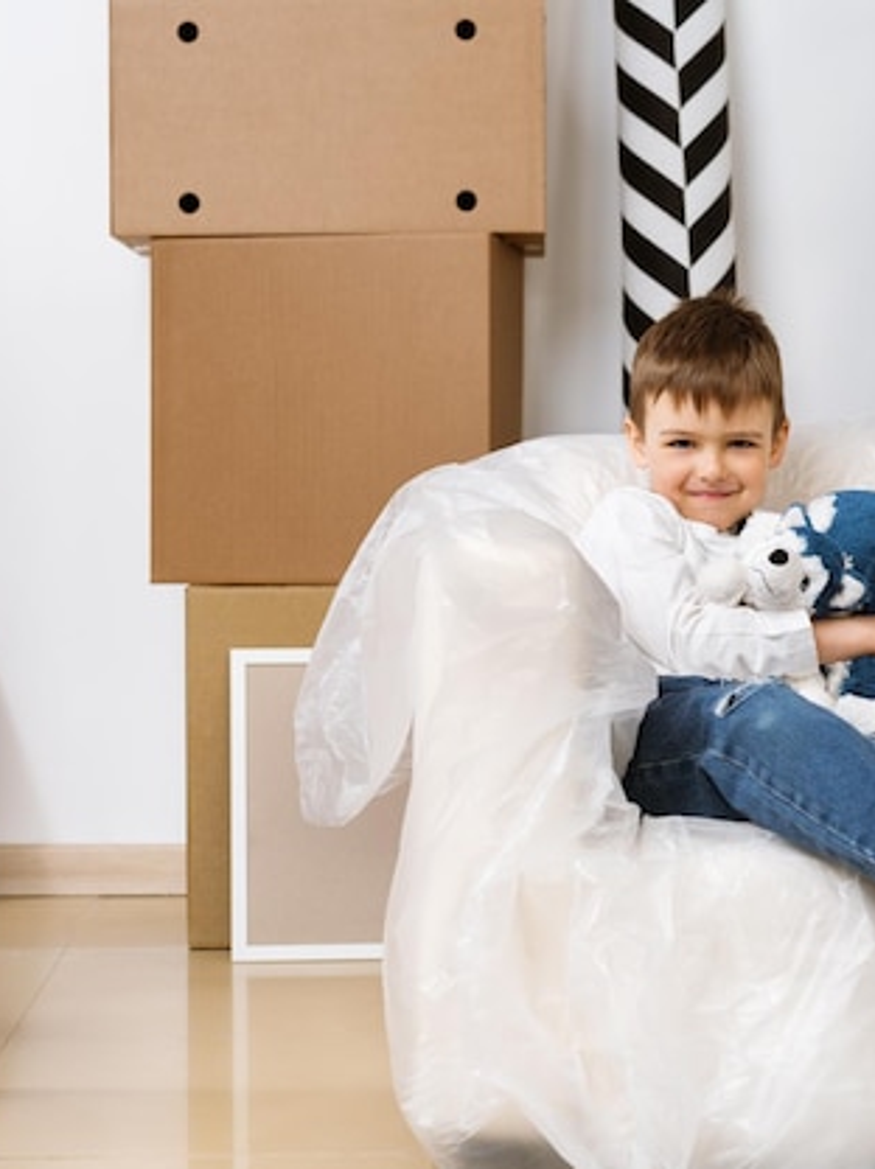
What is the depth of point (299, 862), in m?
2.572
